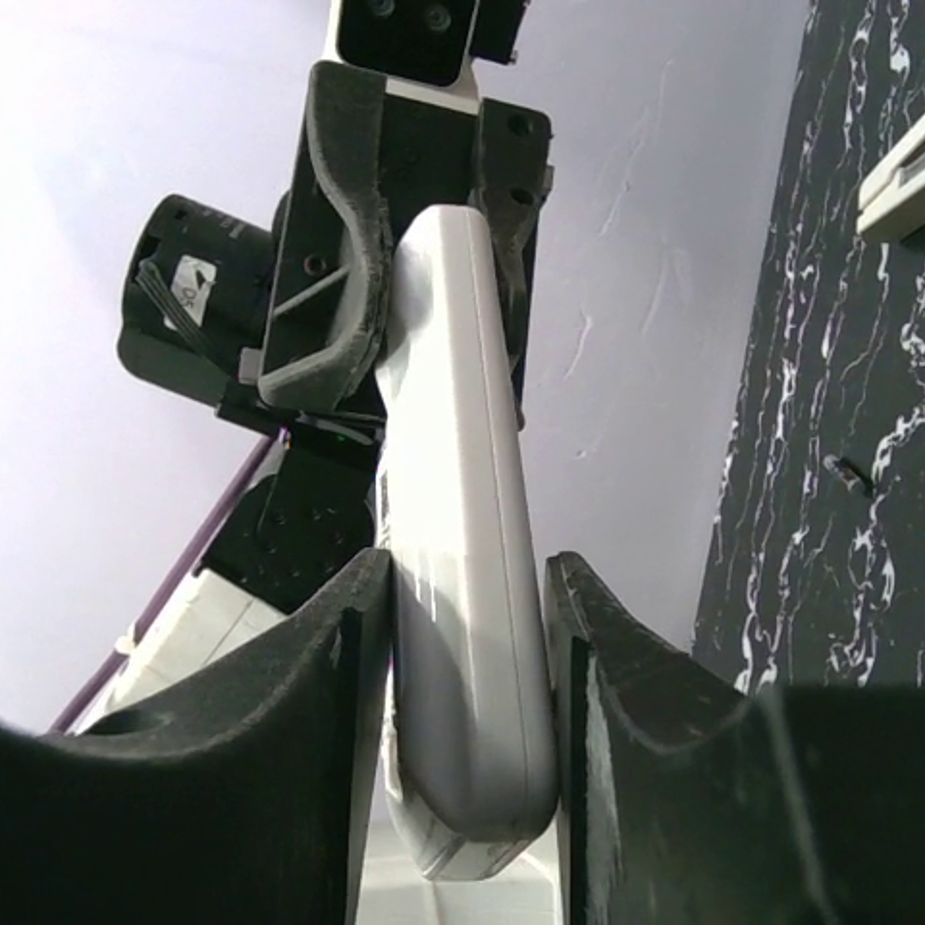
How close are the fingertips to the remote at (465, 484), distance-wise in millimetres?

19

